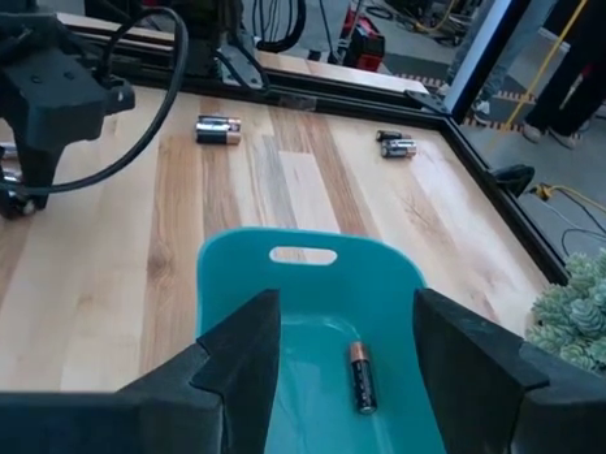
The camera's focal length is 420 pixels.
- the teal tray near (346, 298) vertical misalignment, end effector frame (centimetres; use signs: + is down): 9.9
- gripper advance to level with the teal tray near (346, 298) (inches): 7.2
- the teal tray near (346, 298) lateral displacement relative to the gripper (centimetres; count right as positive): 2.1
